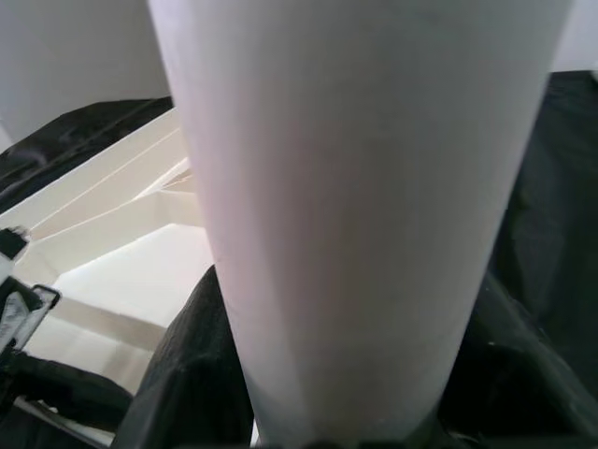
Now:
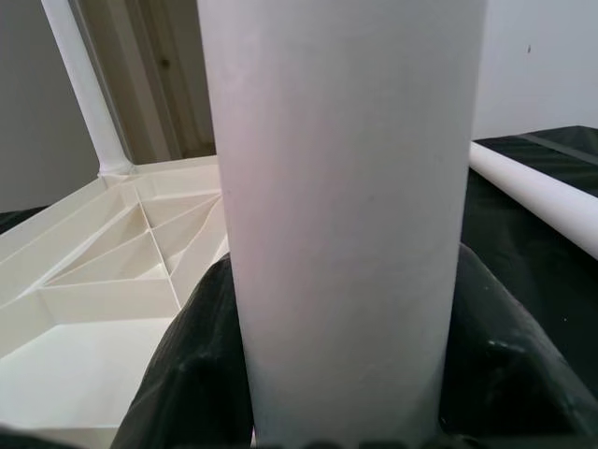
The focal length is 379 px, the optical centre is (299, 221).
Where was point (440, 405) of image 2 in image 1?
on the gripper
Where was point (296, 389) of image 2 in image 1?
out of view
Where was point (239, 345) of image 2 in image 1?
on the gripper
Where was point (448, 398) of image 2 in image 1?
on the gripper
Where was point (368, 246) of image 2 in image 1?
out of view
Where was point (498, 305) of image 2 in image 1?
on the gripper
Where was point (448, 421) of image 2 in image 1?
on the gripper
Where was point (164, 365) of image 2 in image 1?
on the gripper
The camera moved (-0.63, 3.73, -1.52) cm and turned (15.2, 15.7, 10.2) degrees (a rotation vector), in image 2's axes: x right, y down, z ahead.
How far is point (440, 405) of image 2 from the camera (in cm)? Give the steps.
In image 1: it moves with the camera, so can't triangulate
Depth ≈ 6.3 cm
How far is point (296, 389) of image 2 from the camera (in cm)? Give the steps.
In image 1: out of view, so can't triangulate
Depth ≈ 5.9 cm
